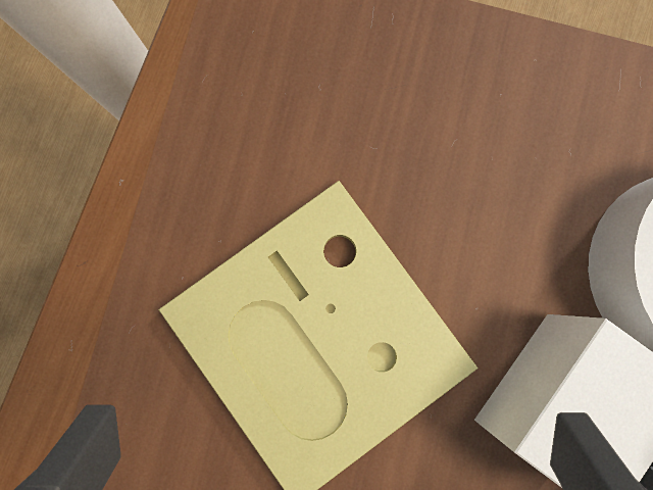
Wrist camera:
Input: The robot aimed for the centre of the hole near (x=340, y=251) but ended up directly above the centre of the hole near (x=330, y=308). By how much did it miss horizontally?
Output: around 0.032 m
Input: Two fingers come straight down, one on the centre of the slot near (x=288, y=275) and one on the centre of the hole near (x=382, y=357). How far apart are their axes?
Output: around 0.068 m
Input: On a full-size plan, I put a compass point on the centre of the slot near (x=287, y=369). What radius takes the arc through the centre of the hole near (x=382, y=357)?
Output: around 0.052 m
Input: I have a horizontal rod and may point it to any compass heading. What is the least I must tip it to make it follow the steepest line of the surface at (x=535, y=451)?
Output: around 0 degrees
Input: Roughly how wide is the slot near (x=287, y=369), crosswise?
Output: around 0.039 m
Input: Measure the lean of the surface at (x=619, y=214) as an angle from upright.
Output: around 0 degrees
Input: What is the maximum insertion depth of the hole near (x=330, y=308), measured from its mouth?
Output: around 0.004 m
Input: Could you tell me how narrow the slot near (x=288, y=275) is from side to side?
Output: around 0.006 m
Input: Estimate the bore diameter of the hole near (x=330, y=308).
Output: around 0.005 m
